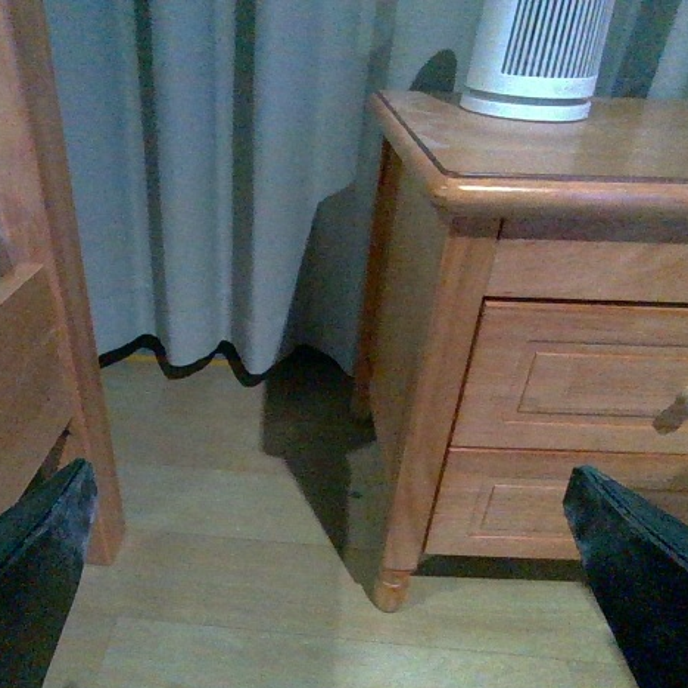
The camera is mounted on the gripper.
Q1. Can you see if the drawer at <564, 376> is left of the fingertips? Yes or no?
A1. no

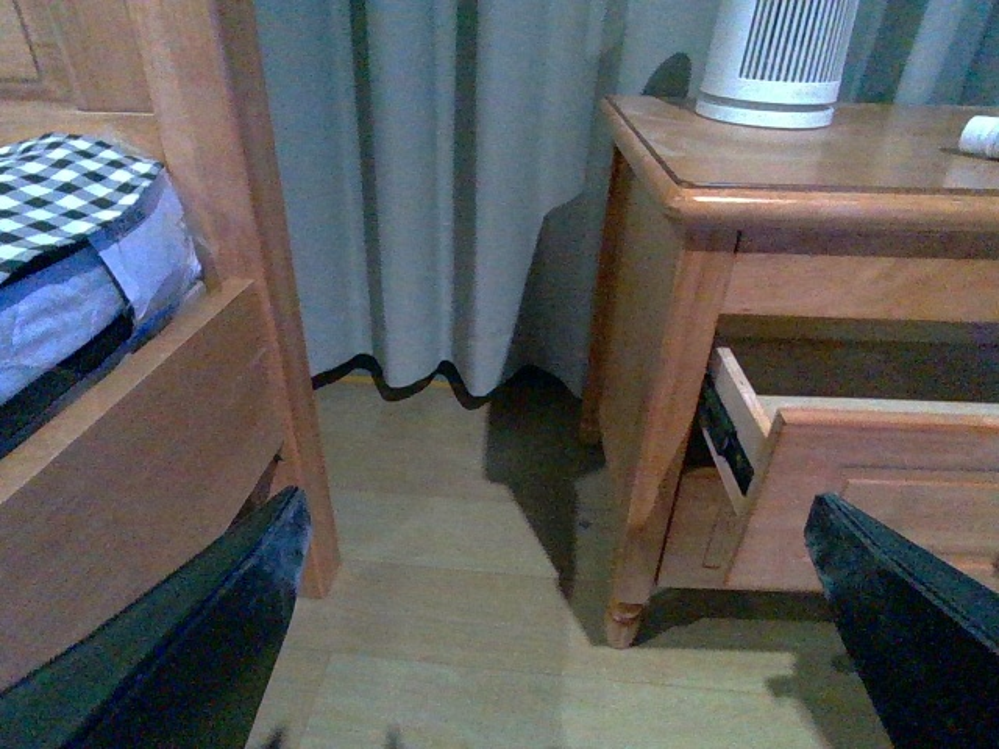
Q2. Can you see if the drawer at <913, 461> is left of the fingertips? Yes or no?
A2. no

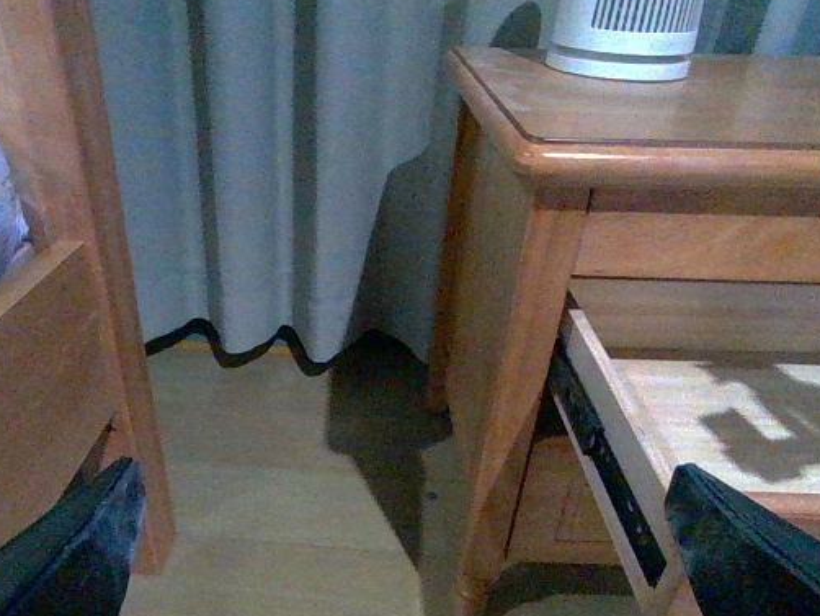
Q3. Can you see if the drawer at <765, 417> is left of the fingertips? Yes or no?
A3. no

